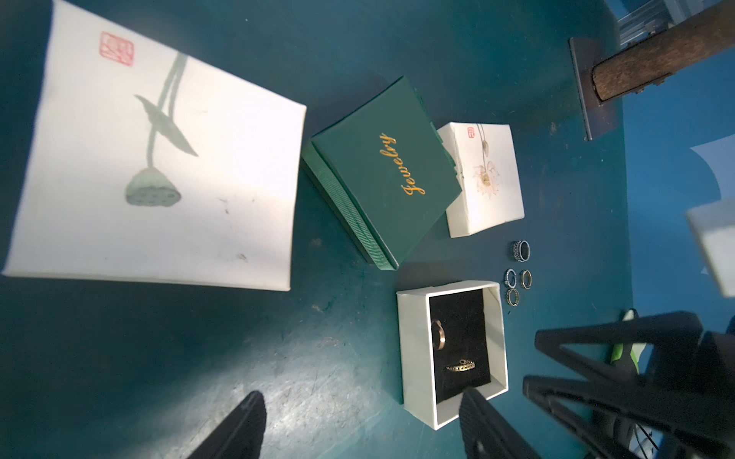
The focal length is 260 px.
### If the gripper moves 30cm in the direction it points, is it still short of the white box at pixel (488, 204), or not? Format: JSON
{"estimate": false}

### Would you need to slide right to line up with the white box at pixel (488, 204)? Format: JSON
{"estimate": true}

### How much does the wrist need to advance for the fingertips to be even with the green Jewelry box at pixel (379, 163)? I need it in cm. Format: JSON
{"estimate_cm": 9.2}

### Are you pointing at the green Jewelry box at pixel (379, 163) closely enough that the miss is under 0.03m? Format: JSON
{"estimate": false}

